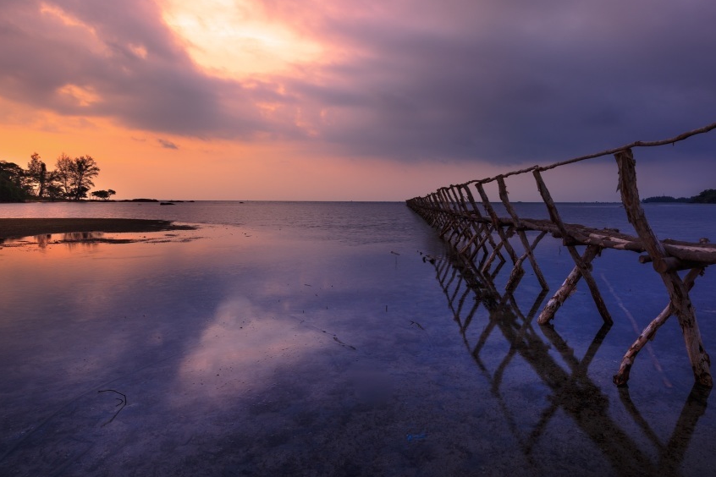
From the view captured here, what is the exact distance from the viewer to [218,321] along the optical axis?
761cm

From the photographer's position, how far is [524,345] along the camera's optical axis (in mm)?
6324

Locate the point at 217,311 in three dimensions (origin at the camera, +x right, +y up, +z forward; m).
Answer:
(-2.98, -1.57, 8.32)

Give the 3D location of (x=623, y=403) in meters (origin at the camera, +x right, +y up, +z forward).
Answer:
(3.09, -1.93, 4.33)

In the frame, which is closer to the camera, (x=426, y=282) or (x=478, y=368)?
(x=478, y=368)

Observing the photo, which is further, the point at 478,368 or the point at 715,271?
the point at 715,271

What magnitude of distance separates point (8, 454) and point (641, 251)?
7692 mm

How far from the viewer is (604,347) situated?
20.3 feet

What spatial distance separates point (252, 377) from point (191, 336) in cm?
223

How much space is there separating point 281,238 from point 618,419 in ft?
77.1

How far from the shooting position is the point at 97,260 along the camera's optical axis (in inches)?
586

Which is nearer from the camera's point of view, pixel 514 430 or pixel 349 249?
pixel 514 430

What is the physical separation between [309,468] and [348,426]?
71 cm

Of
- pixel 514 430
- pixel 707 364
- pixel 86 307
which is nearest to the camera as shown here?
pixel 514 430

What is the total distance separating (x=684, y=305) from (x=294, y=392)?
15.9 ft

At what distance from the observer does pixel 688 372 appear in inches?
199

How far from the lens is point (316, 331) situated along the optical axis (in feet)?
23.3

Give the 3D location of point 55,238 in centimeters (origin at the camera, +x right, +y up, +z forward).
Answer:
(-1719, -1, 2270)

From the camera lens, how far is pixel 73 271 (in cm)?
1244

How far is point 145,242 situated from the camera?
21.3 m

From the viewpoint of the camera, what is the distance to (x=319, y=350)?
20.1 ft

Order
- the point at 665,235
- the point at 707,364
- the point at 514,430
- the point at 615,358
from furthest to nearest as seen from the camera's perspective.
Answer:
the point at 665,235 > the point at 615,358 > the point at 707,364 > the point at 514,430

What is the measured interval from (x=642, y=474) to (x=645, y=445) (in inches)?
20.6
